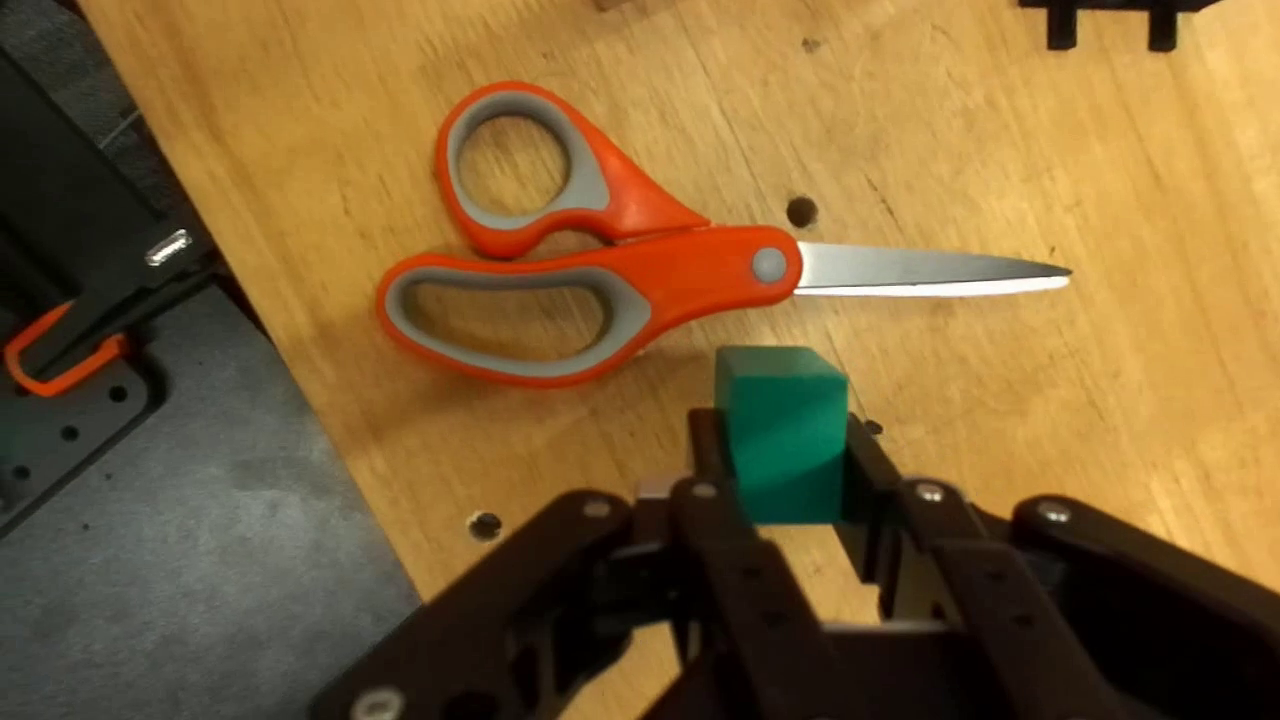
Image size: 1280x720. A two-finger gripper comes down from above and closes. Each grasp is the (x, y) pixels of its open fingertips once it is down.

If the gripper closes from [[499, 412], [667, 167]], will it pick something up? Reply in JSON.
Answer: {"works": true}

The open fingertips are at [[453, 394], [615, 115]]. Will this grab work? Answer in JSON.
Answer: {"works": true}

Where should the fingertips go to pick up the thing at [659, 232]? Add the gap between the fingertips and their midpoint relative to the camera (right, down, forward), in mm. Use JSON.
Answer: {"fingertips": [[512, 415], [642, 130]], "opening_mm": 88, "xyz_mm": [-19, -26, 206]}

